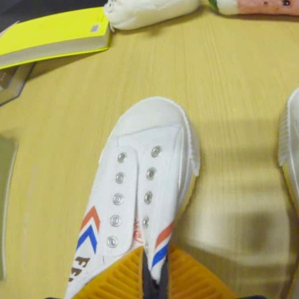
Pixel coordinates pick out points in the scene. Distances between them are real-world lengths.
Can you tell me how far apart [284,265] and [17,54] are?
497mm

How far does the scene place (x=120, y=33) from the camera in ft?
1.207

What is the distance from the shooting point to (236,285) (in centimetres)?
12.2

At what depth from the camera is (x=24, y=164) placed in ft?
0.954

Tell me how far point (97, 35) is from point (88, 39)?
0.060 feet

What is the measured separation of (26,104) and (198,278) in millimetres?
422

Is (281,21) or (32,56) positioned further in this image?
(32,56)

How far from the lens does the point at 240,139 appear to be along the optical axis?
0.596 feet

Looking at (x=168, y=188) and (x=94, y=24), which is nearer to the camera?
(x=168, y=188)

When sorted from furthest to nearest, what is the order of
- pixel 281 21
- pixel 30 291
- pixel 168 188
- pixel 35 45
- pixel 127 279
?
pixel 35 45
pixel 281 21
pixel 30 291
pixel 168 188
pixel 127 279

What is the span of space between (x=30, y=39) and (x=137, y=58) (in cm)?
23.1

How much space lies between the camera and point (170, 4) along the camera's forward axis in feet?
0.864

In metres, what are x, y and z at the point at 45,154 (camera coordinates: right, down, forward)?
(-0.147, 0.006, 0.280)

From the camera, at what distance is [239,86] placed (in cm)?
21.0

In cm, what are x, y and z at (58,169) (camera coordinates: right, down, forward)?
(-11.5, 2.8, 25.5)

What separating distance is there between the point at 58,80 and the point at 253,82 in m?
0.333

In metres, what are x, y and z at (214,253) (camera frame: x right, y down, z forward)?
(0.050, 0.091, 0.143)

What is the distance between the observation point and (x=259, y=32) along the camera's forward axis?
243 mm

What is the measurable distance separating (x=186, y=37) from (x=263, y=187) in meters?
0.276

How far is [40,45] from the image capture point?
303 mm

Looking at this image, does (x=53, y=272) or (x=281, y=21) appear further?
(x=281, y=21)

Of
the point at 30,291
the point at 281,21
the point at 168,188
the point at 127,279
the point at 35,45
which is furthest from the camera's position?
the point at 35,45

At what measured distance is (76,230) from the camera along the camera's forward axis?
201 millimetres
